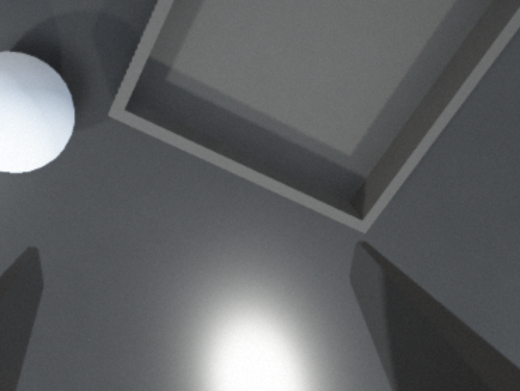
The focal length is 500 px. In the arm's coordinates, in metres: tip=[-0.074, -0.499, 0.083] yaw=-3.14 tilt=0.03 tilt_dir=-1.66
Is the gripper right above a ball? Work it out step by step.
Ball: pixel (11, 111)
Where the gripper would land: (184, 106)
Gap right in the image ~ -0.087 m
Gap up in the image ~ 0.015 m
Image right, in the arm's axes = (cos(yaw), sin(yaw)) = (cos(-3.14), sin(-3.14)) = (-1.000, -0.002)
Image up, in the arm's axes = (-sin(yaw), cos(yaw)) = (0.002, -1.000)
Move = gap right * image right + gap up * image up = -0.087 * (-1.000, -0.002) + 0.015 * (0.002, -1.000) = (0.087, -0.015) m
Target = tip + move = (-0.074, -0.499) + (0.087, -0.015) = (0.013, -0.514) m
Length of the move = sqrt(0.087**2 + (-0.015)**2) = 0.088 m
Lined up (within 0.02 m)? 0.088 >= 0.02, so no
